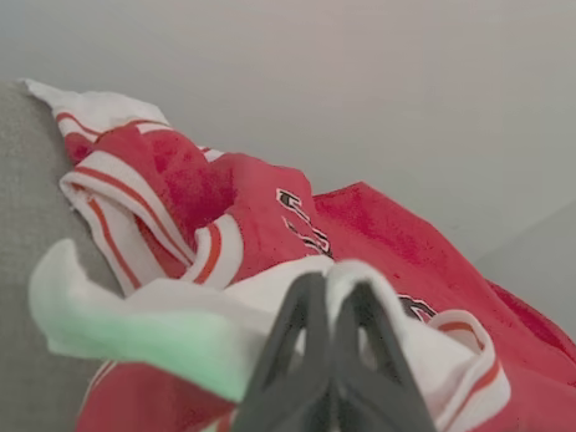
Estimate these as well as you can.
What's the z-distance of the point at 24,350 from the camera?
1) 19.8 centimetres
2) 9.3 centimetres
3) 4.4 centimetres
1
Of the point at 102,187 and the point at 357,163, which sits deeper in the scene?
1) the point at 357,163
2) the point at 102,187
1
Along the viewing direction, how far away is the point at 404,37?
1) 47.8 centimetres
2) 97.7 centimetres
1
Would you say the point at 341,55 sits under 80 centimetres away from the camera?
1) No
2) Yes
2
The point at 357,163 is how far from the point at 341,55?
1) 24.7 centimetres
2) 13.8 centimetres
3) 4.4 centimetres
4) 7.8 centimetres
2
Please report the distance between the lens and the point at 176,24.
1) 43.0 centimetres
2) 78.9 centimetres
3) 144.7 centimetres
1
